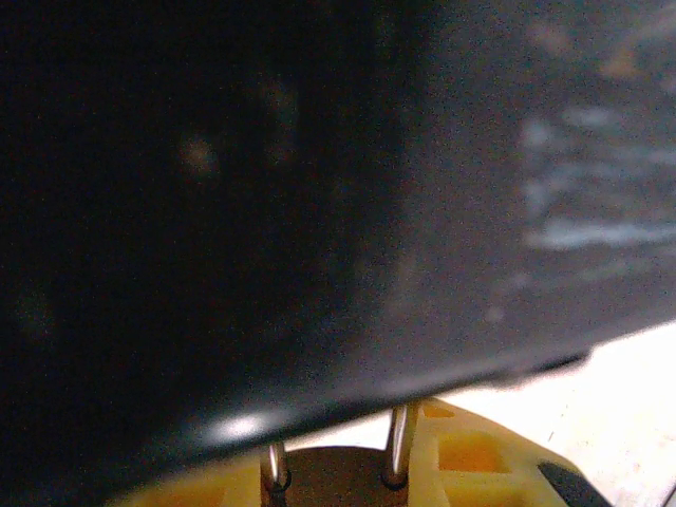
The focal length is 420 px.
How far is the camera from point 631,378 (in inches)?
9.01

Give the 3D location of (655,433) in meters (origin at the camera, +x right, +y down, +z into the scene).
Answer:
(0.211, 0.115, 0.268)

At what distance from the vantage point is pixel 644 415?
0.252 m

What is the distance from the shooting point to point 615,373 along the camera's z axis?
0.217 meters

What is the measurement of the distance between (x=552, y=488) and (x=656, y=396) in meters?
0.268

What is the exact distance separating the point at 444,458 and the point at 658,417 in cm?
28.6

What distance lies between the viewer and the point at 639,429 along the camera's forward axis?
0.830 ft

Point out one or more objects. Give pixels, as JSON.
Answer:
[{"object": "brass padlock", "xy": [336, 482]}, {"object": "painted tin box", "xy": [318, 190]}]

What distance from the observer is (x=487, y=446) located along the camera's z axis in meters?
0.066

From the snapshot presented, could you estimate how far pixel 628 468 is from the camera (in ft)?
0.852

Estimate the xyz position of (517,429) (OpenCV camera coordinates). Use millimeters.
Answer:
(82, 76, 182)

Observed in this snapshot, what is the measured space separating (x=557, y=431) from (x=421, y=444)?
0.171 metres

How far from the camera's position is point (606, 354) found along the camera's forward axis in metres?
0.208

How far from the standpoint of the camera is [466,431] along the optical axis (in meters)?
0.070

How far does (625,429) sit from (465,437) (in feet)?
0.794
